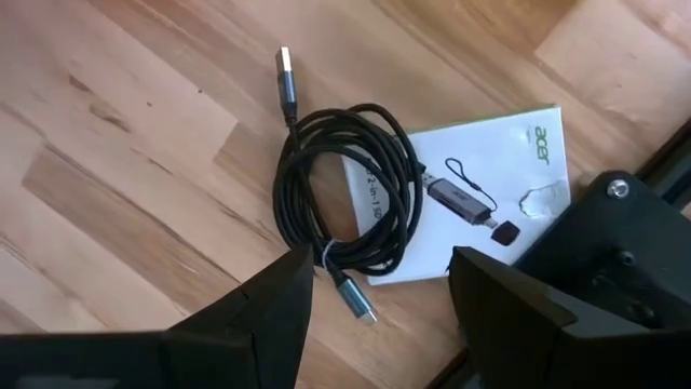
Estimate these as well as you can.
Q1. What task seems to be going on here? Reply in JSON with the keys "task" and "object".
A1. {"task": "reaching to pick up", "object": "coiled black cable"}

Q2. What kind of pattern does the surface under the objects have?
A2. wood grain in planks

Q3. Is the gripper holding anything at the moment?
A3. no, it looks empty

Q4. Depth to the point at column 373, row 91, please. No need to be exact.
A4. 0.21 metres.

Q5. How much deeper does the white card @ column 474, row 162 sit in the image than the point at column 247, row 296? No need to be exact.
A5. 0.12 metres.

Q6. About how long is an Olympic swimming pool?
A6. An Olympic swimming pool is 50 metres long.

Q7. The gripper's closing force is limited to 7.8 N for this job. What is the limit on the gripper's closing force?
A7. The closing force is limited to 7.8 N.

